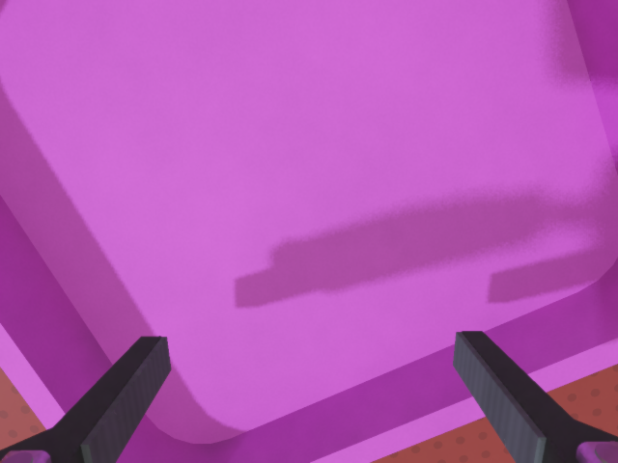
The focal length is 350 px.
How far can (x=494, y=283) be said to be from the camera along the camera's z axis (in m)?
0.119

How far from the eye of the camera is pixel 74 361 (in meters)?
0.111

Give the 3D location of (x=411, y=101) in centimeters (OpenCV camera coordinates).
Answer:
(3.1, -3.9, 10.7)

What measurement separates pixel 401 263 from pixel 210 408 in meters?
0.087

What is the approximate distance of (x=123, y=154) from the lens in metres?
0.109

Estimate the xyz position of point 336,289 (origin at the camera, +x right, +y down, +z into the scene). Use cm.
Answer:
(0.9, 2.0, 11.9)

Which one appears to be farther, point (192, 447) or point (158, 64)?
point (192, 447)

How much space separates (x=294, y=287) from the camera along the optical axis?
0.119 m

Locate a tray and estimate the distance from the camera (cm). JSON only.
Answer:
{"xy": [304, 211], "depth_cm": 11.3}

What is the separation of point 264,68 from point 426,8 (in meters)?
0.050

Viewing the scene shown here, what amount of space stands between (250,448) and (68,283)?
0.274 ft

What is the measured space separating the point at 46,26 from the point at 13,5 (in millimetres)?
10

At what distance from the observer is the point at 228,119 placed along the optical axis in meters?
0.107

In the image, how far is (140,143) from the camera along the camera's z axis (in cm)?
10.9

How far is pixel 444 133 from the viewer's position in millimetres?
109

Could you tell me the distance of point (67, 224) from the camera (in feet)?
0.373
